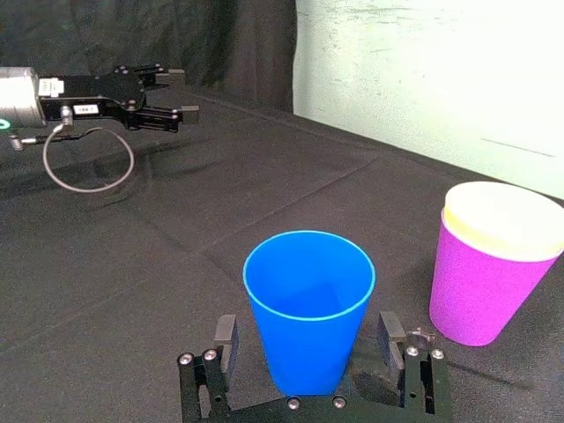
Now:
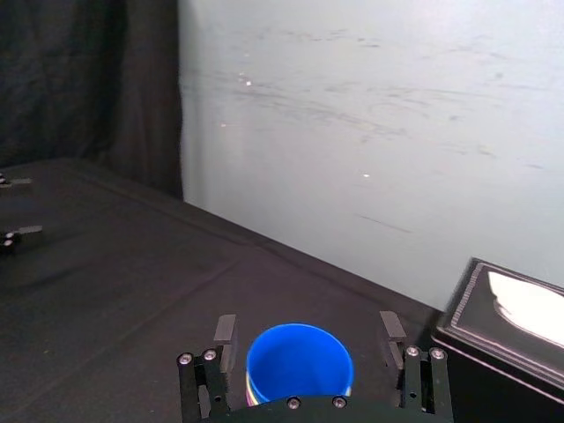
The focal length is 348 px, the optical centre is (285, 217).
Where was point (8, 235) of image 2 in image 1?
[173, 111]
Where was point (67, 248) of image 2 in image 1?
[205, 147]
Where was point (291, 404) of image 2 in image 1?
on the gripper
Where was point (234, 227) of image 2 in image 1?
[359, 137]
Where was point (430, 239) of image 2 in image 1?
out of view
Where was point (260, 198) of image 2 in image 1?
[370, 128]
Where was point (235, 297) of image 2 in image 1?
[373, 190]
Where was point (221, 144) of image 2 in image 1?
[331, 71]
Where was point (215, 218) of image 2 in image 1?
[337, 130]
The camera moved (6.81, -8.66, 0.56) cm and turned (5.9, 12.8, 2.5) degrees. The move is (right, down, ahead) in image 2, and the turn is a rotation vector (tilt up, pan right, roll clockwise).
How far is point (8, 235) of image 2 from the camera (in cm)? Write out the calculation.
Same point in image 1: (173, 111)
Lens distortion: small
With the camera's turn undone = (173, 111) rotated by (-5.9, -12.8, -2.5) degrees = (79, 147)
Disparity in y = 147 - 235 = -88 px
Pixels from centre = 147 - 217 = -70 px
Depth = (focal length · move down - pixels from centre · move ahead) / disparity = (348 · (-8.66) - (-70) · 0.56) / (-88) = (-3013.68 - (-39.2)) / (-88) = -2974.48 / (-88) = 33.8 cm
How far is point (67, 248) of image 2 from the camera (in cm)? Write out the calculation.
Same point in image 1: (205, 147)
Lens distortion: small
With the camera's turn undone = (205, 147) rotated by (-5.9, -12.8, -2.5) degrees = (117, 185)
Disparity in y = 185 - 248 = -63 px
Pixels from centre = 185 - 217 = -32 px
Depth = (focal length · move down - pixels from centre · move ahead) / disparity = (348 · (-8.66) - (-32) · 0.56) / (-63) = (-3013.68 - (-17.92)) / (-63) = -2995.76 / (-63) = 47.6 cm
